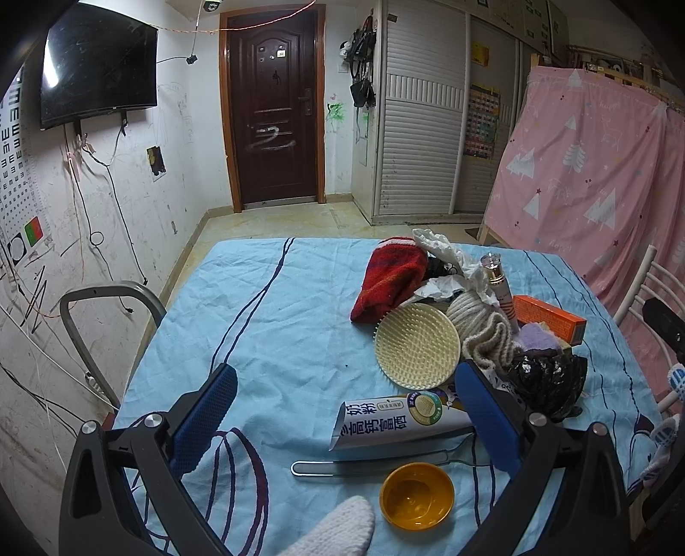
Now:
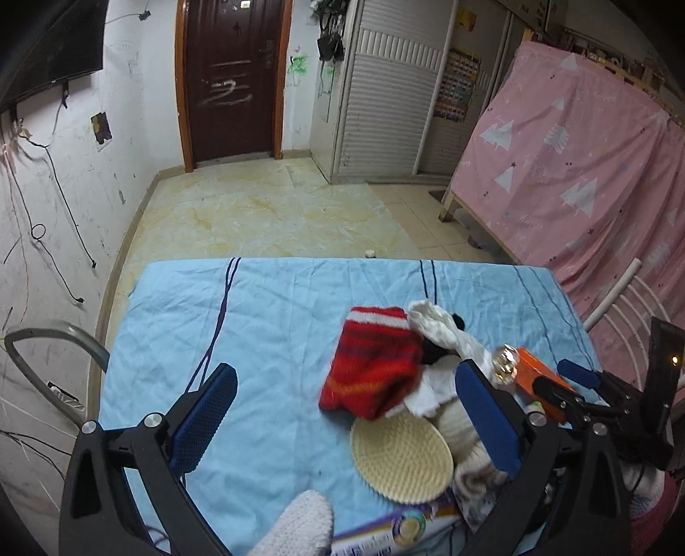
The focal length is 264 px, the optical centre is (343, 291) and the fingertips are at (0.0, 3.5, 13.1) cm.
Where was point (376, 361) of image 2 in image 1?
[392, 265]
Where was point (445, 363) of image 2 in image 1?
[447, 276]
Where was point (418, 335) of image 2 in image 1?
[422, 249]
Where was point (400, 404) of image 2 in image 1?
[412, 296]
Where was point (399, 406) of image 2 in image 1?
[411, 298]
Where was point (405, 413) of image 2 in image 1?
[416, 304]
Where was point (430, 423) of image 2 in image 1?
[437, 310]
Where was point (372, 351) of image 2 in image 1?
[390, 260]
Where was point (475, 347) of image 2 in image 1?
[466, 254]
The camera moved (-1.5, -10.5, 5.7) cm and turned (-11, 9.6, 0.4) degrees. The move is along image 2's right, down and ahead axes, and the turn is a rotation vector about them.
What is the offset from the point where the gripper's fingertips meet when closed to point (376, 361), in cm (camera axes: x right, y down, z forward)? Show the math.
Same point in image 1: (392, 265)
Lens distortion: small
With the camera's turn undone = (392, 265) rotated by (11, -9.6, -0.4) degrees = (348, 213)
Shift in y = 213 - 361 = -148 px
Pixels from centre = 213 - 291 = -78 px
Depth = (focal length * move down - pixels from centre * move ahead) / shift = (264 * (-10.5) - (-78) * 5.7) / (-148) = (-2772 - (-444.6)) / (-148) = -2327.4 / (-148) = 15.7 cm
Right of the camera = (x - centre x) * depth / focal length = (376 - 343) * 15.7 / 264 = 2.0 cm
Down from the camera = (y - centre y) * depth / focal length = (361 - 291) * 15.7 / 264 = 4.2 cm
Offset = (right, down, depth) - fingertips = (2.0, 4.2, 15.7) - (0.0, 3.5, 13.1) = (2.0, 0.7, 2.6) cm
Between the fingers? no
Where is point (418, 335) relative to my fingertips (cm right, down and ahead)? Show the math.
Same point in image 1: (422, 249)
Lens distortion: small
With the camera's turn undone = (422, 249) rotated by (11, -9.6, -0.4) degrees = (378, 197)
Shift in y = 197 - 335 = -138 px
Pixels from centre = 197 - 291 = -94 px
Depth = (focal length * move down - pixels from centre * move ahead) / shift = (264 * (-10.5) - (-94) * 5.7) / (-138) = (-2772 - (-535.8)) / (-138) = -2236.2 / (-138) = 16.2 cm
Right of the camera: about 4.8 cm
Down from the camera: about 2.8 cm
Offset = (right, down, depth) - fingertips = (4.8, 2.8, 16.2) - (0.0, 3.5, 13.1) = (4.8, -0.7, 3.1) cm
Between the fingers? no
